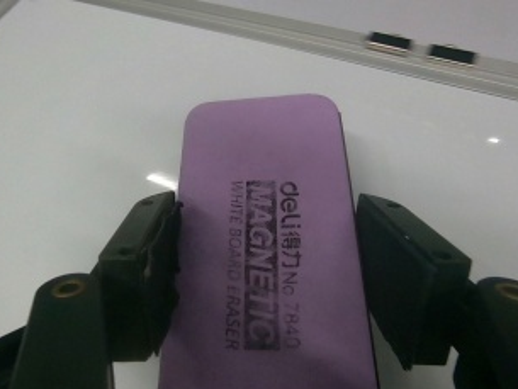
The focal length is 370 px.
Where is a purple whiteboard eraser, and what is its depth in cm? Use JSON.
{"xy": [267, 347], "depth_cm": 7.7}
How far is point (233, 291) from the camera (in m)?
0.08
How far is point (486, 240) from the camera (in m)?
0.12
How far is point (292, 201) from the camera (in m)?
0.09
